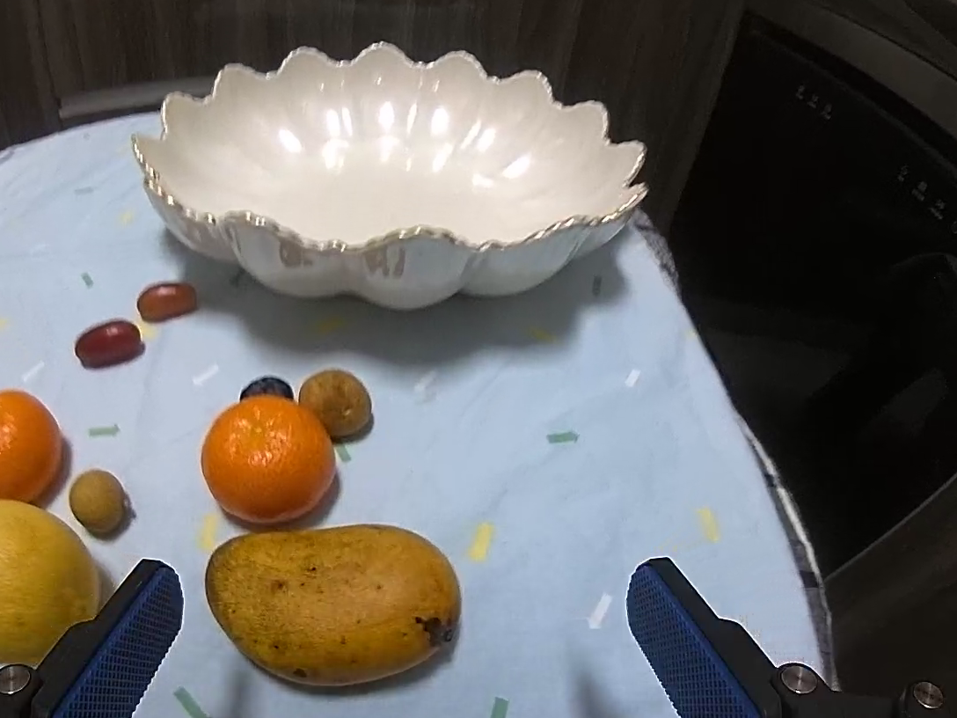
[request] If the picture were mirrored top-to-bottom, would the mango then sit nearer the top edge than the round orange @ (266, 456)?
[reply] Yes.
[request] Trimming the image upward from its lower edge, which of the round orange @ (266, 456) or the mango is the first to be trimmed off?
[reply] The mango.
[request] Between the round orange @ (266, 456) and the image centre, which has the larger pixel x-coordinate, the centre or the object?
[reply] The centre.
